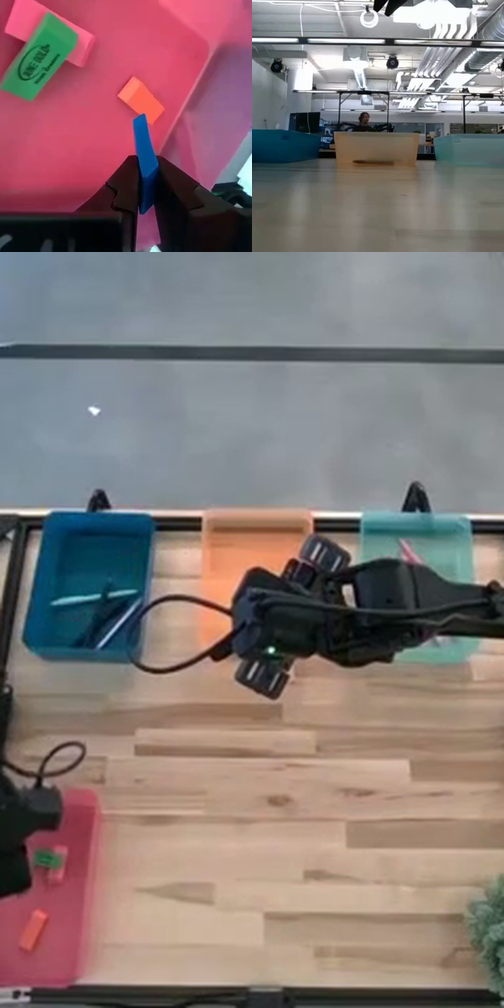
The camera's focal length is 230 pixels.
Between the spot at 143,176 and the green eraser at 39,59, the greater distance from the camera belongs to the green eraser at 39,59.
Comparing the blue eraser at 144,157 with the spot at 7,232, the nearer to the camera is the spot at 7,232.
Of the spot at 218,38 and the spot at 110,24, the one in front from the camera's view is the spot at 110,24.
Looking through the camera, the spot at 7,98 is about 0.138 metres away.
In camera coordinates, the spot at 192,19 has a depth of 0.188 metres.
From the look of it, the spot at 31,180 is 0.175 metres from the camera.
The 3D distance between the blue eraser at 144,157 and the spot at 192,19 comes to 0.147 metres.
